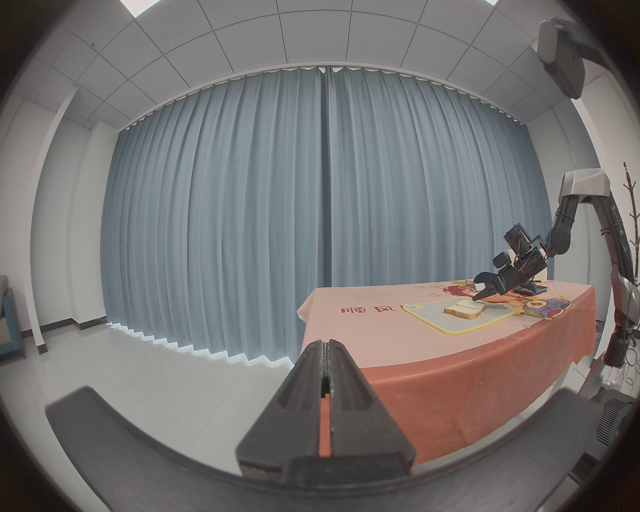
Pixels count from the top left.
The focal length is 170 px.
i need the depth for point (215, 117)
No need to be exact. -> About 1.2 m.
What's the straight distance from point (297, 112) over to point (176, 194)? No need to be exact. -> About 1.3 m, straight-line.
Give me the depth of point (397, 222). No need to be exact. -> Estimated at 1.2 m.
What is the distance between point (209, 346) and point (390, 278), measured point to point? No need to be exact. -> It comes to 1.7 m.
